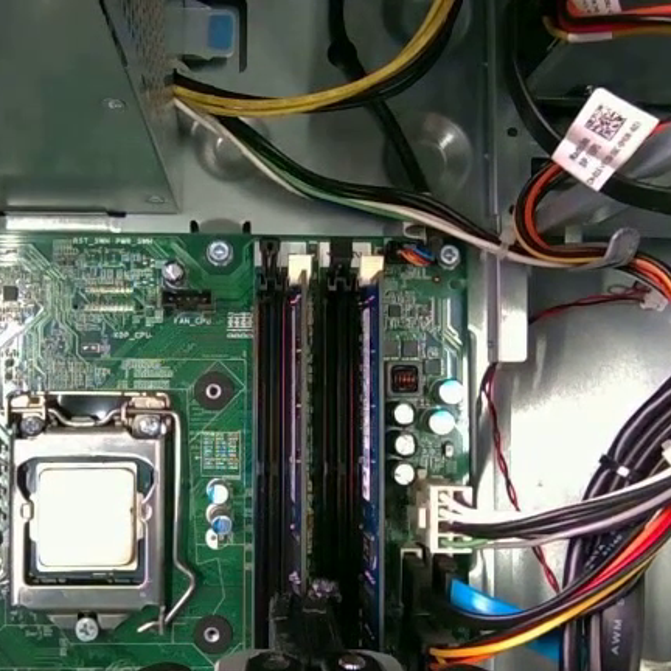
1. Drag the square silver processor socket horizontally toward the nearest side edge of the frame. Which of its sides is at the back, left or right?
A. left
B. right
B. right
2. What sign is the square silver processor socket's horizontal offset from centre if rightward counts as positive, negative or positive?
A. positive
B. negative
B. negative
